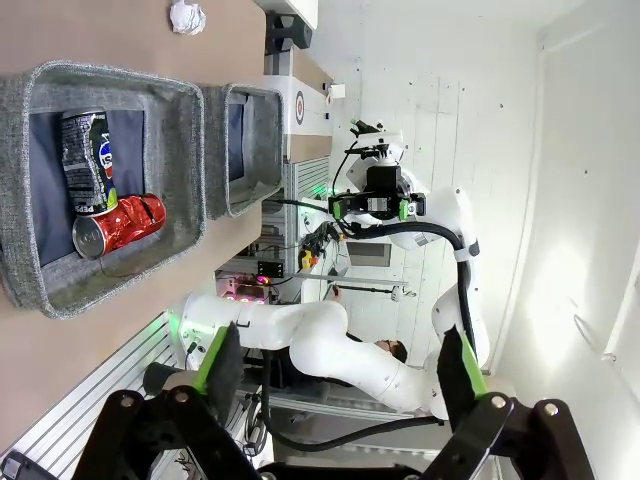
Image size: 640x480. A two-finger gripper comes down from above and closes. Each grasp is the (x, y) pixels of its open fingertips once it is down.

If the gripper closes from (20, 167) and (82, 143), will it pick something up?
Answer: No

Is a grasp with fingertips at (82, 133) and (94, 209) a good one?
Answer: No

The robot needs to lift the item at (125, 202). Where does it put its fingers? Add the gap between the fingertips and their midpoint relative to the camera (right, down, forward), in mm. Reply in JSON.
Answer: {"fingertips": [[59, 182], [113, 163]], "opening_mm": 86, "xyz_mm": [-253, -78, 329]}

